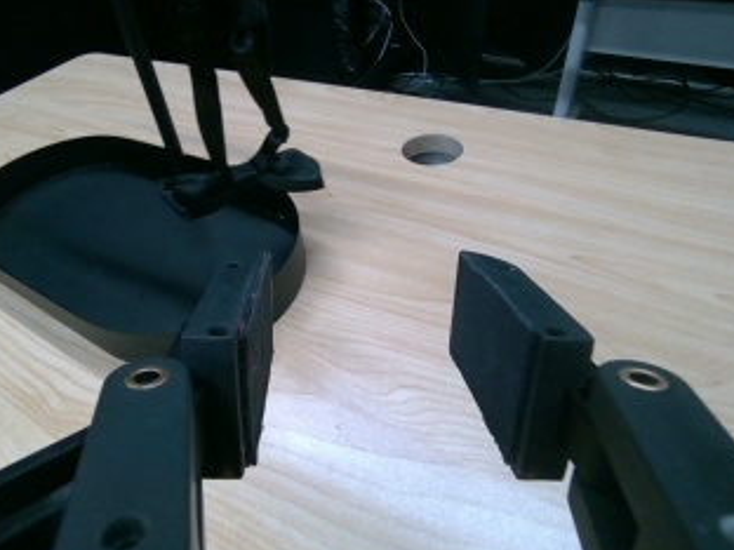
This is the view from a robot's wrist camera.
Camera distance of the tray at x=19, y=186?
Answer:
16.4 inches.
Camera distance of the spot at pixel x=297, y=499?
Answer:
8.8 inches.
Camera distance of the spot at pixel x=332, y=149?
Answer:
17.2 inches.
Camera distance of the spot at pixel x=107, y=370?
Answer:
11.0 inches.
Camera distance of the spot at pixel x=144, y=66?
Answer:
12.7 inches.
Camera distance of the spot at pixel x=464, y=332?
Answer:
4.1 inches.
